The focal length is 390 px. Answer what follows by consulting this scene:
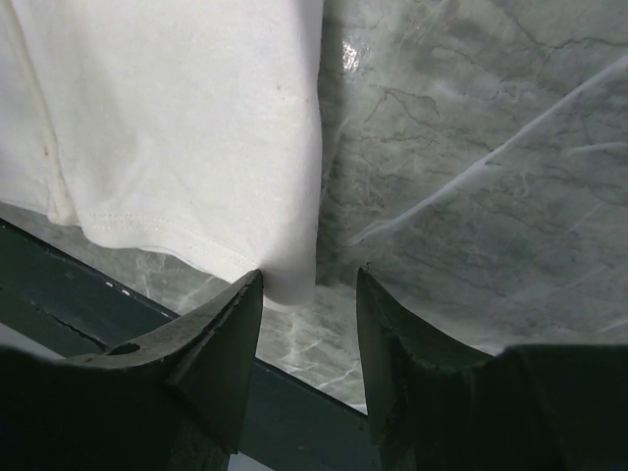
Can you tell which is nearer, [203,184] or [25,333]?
[203,184]

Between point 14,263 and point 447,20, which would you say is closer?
point 447,20

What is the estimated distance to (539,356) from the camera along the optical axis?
0.03m

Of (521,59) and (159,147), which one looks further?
(159,147)

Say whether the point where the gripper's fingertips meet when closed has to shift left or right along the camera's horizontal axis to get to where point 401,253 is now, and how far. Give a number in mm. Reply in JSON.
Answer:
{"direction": "right", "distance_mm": 35}

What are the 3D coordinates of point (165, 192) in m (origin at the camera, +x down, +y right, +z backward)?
(-0.017, -0.065, -0.161)

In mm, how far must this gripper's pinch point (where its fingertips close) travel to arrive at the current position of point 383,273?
30

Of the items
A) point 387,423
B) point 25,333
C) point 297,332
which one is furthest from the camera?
point 25,333

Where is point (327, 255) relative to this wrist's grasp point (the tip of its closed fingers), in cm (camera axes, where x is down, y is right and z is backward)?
(-0.9, 0.8, -0.9)

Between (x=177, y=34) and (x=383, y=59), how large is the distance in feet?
0.22

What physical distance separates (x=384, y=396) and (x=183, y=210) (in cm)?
11.6

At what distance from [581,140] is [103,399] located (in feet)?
0.41

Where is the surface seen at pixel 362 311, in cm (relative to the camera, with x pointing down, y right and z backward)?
(2.5, 1.3, -12.2)

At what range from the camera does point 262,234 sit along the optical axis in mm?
147

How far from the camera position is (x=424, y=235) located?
0.453ft

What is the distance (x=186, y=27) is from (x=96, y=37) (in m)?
0.04

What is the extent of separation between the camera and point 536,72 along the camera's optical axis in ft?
0.33

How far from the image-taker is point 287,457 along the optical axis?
273mm

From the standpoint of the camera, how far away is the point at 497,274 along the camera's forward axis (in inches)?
5.38

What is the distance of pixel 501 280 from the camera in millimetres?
138

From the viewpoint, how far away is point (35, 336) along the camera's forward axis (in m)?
0.29

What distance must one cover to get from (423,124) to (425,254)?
0.05m

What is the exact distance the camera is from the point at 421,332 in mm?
88

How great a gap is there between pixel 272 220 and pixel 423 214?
0.176 feet

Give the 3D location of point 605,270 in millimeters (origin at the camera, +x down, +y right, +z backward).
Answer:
(12, 91, -123)

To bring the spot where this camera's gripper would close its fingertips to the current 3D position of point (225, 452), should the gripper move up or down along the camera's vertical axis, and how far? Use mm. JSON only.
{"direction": "down", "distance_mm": 37}

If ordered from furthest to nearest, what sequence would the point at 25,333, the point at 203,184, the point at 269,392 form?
the point at 25,333
the point at 269,392
the point at 203,184
